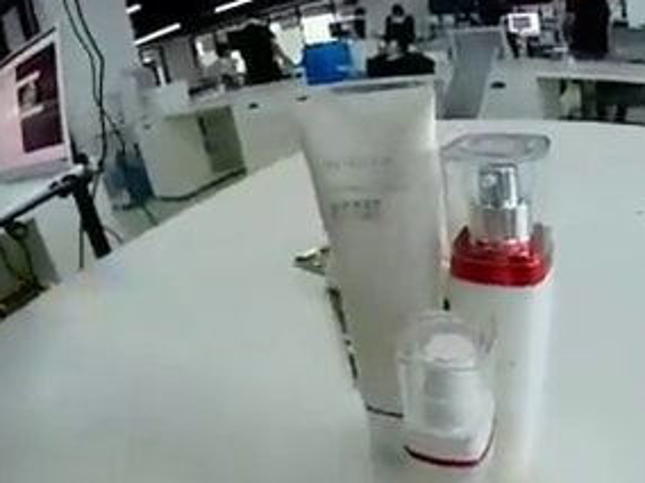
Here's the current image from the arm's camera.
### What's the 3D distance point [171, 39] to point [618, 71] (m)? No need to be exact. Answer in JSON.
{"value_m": 4.66}

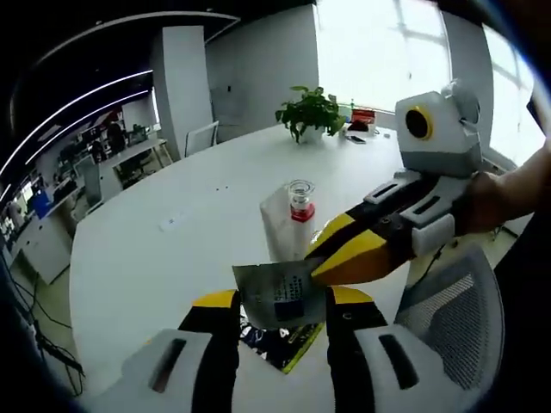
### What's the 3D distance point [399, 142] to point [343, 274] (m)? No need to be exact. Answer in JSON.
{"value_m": 0.12}

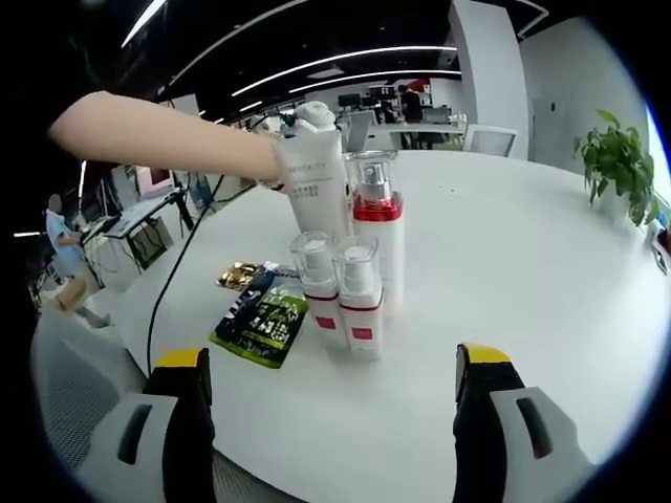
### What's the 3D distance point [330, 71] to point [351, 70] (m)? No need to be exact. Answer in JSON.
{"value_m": 0.53}

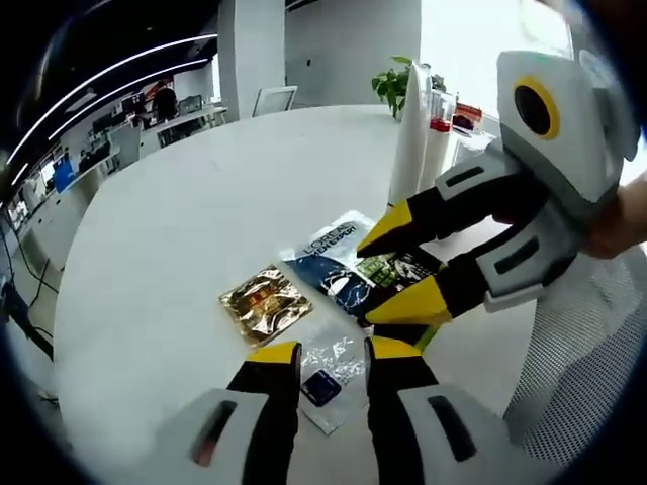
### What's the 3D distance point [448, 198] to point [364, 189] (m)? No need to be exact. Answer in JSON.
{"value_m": 0.22}

